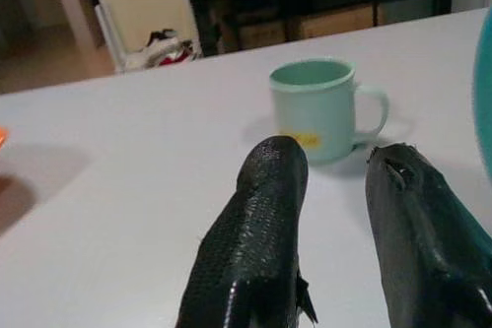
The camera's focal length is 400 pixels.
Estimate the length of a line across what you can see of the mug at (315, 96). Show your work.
Real size ~ 11.2 cm
Endpoints: (284, 64), (363, 146)
Size in the image = sqrt((363 - 284)**2 + (146 - 64)**2) = 114 px
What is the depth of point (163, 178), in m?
0.383
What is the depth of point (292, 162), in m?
0.088
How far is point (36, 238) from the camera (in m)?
0.325
